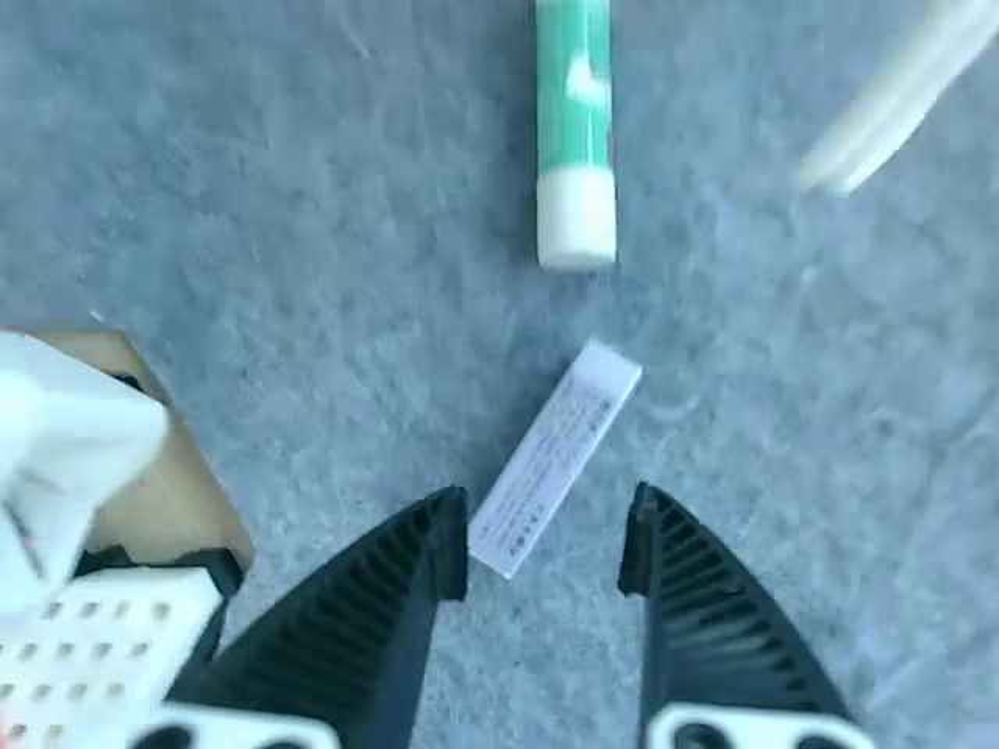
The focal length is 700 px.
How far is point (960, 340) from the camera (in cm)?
18.2
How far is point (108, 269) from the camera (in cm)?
19.5
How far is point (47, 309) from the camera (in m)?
0.19
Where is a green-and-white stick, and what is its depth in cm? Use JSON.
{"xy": [576, 92], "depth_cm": 17.8}
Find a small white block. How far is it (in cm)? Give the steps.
Pixel: (554, 459)
Endpoints: (483, 562), (617, 353)
Apparent size = √((617 − 483)² + (562 − 353)²) = 248 px
Real size ≈ 6.0 cm
Depth = focal length × real size ÷ apparent size = 700 × 6.0 ÷ 248 = 16.9 cm
